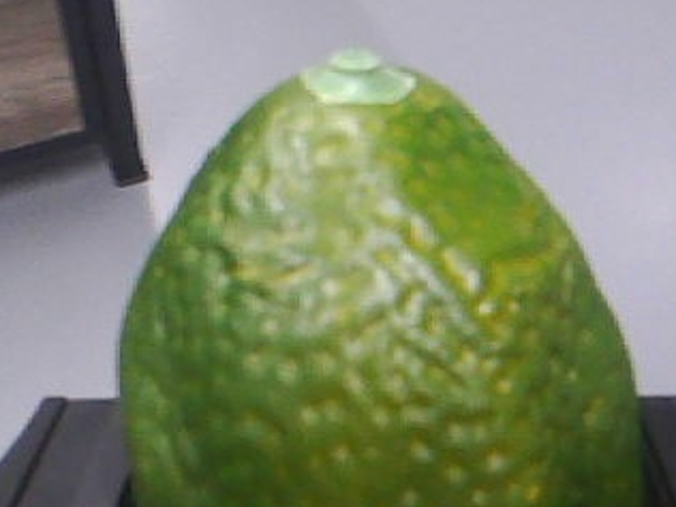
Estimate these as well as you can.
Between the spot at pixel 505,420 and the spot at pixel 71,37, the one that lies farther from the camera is the spot at pixel 71,37.
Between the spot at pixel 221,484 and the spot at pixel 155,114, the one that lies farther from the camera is the spot at pixel 155,114.
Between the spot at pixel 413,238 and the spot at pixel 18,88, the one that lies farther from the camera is the spot at pixel 18,88.
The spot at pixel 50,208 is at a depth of one hundred fifty-two centimetres.
